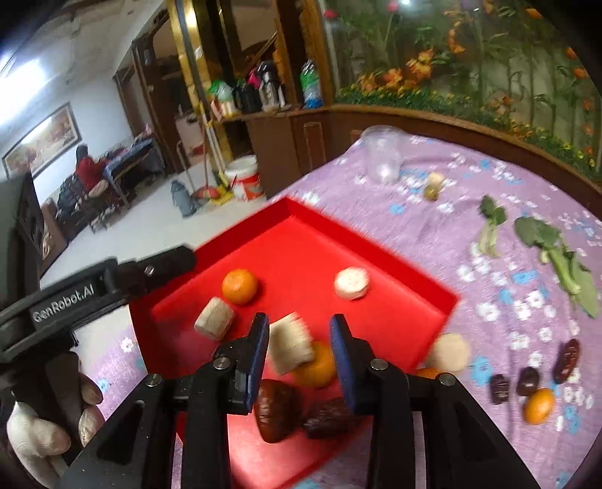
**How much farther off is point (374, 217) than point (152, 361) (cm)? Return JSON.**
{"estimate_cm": 12.8}

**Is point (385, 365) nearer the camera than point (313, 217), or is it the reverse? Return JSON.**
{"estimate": "point (385, 365)"}

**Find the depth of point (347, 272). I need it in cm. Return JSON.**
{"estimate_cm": 20.7}

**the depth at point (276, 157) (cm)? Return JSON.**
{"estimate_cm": 149.5}

